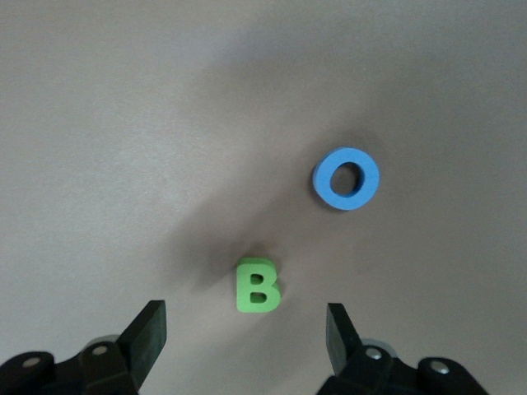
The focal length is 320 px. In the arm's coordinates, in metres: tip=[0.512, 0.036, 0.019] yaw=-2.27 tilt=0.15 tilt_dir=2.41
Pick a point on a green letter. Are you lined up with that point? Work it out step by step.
Green letter: pixel (257, 287)
Going straight down, the gripper lands at: (248, 299)
Error right in the image ≈ 0.005 m
Error up in the image ≈ 0.007 m
Image right, in the arm's axes = (cos(yaw), sin(yaw)) = (cos(-2.27), sin(-2.27)) = (-0.644, -0.765)
Image up, in the arm's axes = (-sin(yaw), cos(yaw)) = (0.765, -0.644)
Move = error right · image right + error up · image up = 0.005 · (-0.644, -0.765) + 0.007 · (0.765, -0.644) = (0.002, -0.008) m
New position = tip + move = (0.512, 0.036) + (0.002, -0.008) = (0.514, 0.028) m
Length of the move = √(0.002² + (-0.008)²) = 0.008 m
Lined up (within 0.02 m)? 0.008 < 0.02, so yes
